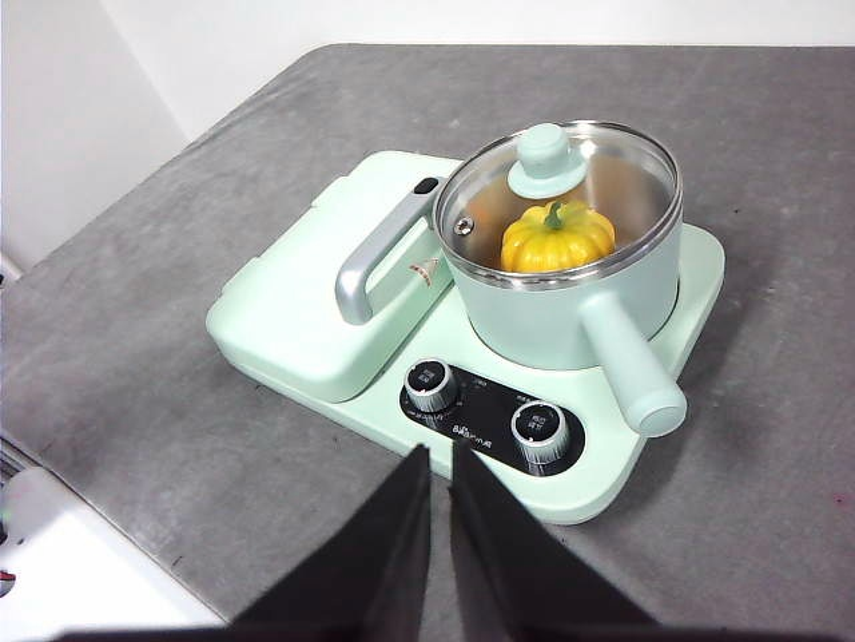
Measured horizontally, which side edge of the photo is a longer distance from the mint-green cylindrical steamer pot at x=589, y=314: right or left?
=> Left
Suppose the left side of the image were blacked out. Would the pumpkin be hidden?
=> No
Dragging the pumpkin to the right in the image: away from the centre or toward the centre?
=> Away from the centre
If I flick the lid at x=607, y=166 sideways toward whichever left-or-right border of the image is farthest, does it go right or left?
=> Left
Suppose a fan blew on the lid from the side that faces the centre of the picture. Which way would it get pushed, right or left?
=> Right
